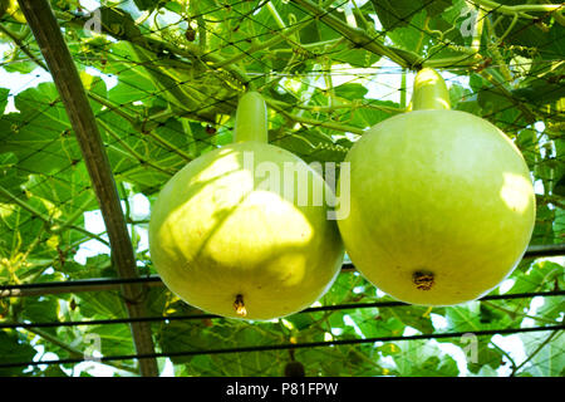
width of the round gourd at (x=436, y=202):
0.2 meters.
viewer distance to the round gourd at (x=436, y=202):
1.2 meters.
